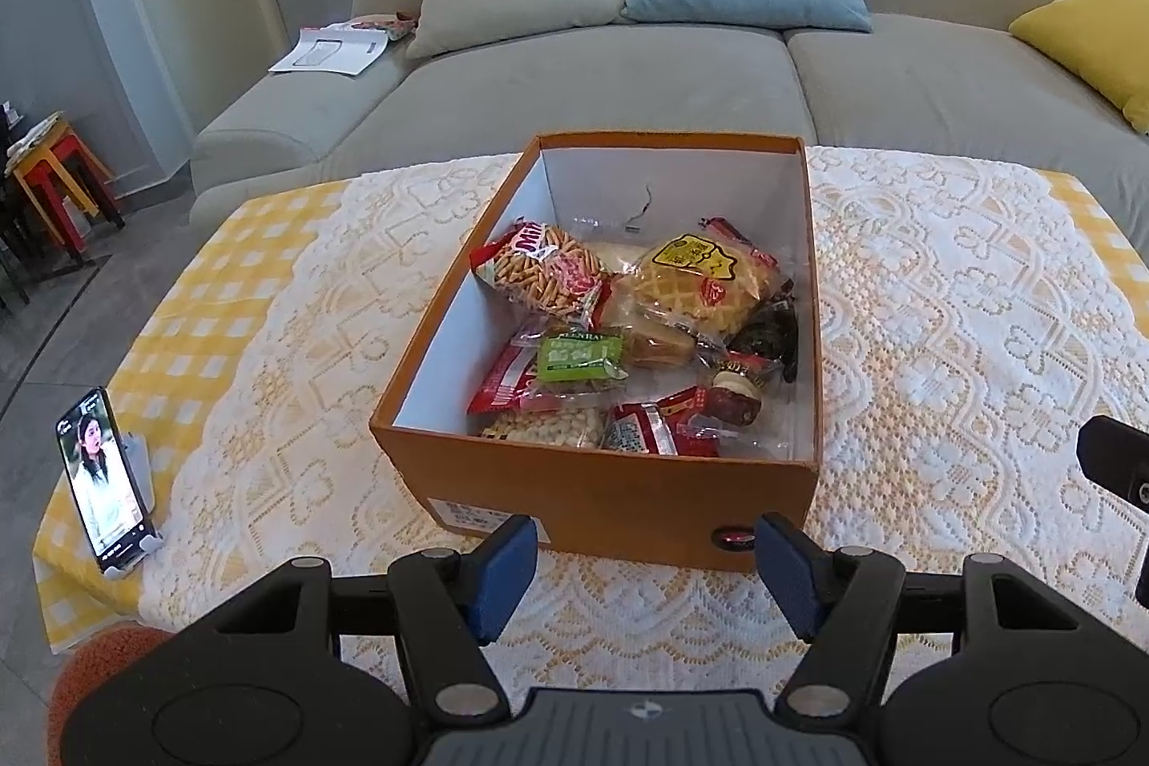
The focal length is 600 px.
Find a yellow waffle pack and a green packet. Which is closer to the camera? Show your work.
Yellow waffle pack: pixel (706, 281), depth ≈ 38.3 cm
Green packet: pixel (578, 355), depth ≈ 34.8 cm
Depths: 34.8 < 38.3
Closer to the camera: green packet
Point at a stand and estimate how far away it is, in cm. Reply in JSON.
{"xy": [142, 475], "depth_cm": 38.7}
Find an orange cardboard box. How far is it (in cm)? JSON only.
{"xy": [608, 498], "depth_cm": 27.5}
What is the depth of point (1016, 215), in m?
0.526
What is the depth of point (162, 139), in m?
1.619
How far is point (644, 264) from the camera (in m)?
0.404
